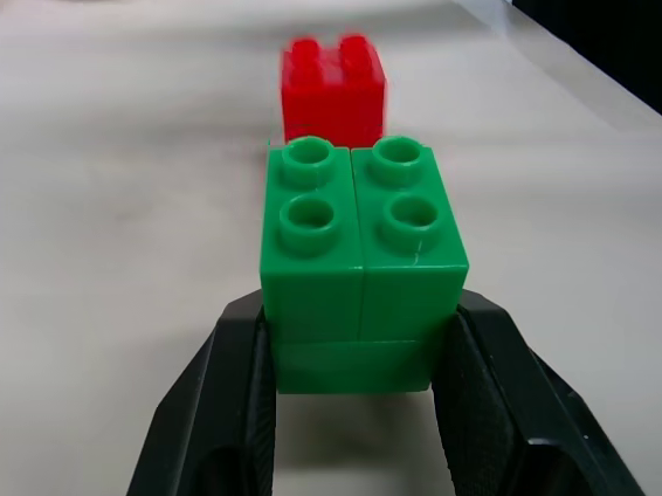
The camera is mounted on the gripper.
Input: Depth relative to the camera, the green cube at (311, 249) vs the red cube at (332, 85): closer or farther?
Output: closer
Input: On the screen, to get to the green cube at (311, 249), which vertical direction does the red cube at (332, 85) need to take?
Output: down
